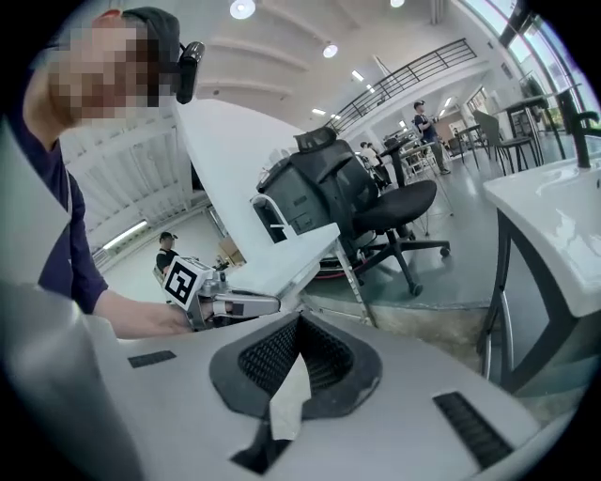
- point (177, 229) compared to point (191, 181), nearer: point (191, 181)
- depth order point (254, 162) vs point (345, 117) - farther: point (345, 117)
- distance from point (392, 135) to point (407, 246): 5.53 meters
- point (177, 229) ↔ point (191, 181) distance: 1.69 meters
